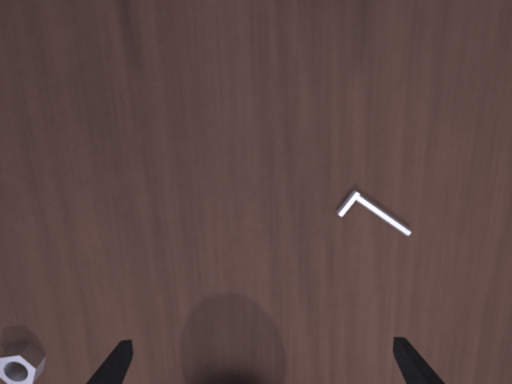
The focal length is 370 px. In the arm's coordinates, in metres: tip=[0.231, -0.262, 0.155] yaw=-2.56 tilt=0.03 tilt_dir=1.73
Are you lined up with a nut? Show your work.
Nut: pixel (17, 370)
Where the gripper would land: (262, 252)
Offset right in the image ~ -0.135 m
Offset up in the image ~ -0.068 m
Image right, in the arm's axes = (cos(yaw), sin(yaw)) = (cos(-2.56), sin(-2.56)) = (-0.836, -0.549)
Image up, in the arm's axes = (-sin(yaw), cos(yaw)) = (0.549, -0.836)
Move = offset right * image right + offset up * image up = -0.135 * (-0.836, -0.549) + (-0.068) * (0.549, -0.836) = (0.076, 0.131) m
Target = tip + move = (0.231, -0.262) + (0.076, 0.131) = (0.307, -0.131) m
Distance to move = sqrt(0.076**2 + 0.131**2) = 0.151 m
Lined up (within 0.02 m)? 0.151 >= 0.02, so no
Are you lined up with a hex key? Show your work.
Hex key: pixel (374, 210)
Where the gripper would land: (262, 252)
Offset right in the image ~ 0.054 m
Offset up in the image ~ 0.023 m
Image right, in the arm's axes = (cos(yaw), sin(yaw)) = (cos(-2.56), sin(-2.56)) = (-0.836, -0.549)
Image up, in the arm's axes = (-sin(yaw), cos(yaw)) = (0.549, -0.836)
Move = offset right * image right + offset up * image up = 0.054 * (-0.836, -0.549) + 0.023 * (0.549, -0.836) = (-0.033, -0.049) m
Target = tip + move = (0.231, -0.262) + (-0.033, -0.049) = (0.198, -0.311) m
Distance to move = sqrt((-0.033)**2 + (-0.049)**2) = 0.059 m
Lined up (within 0.02 m)? 0.059 >= 0.02, so no
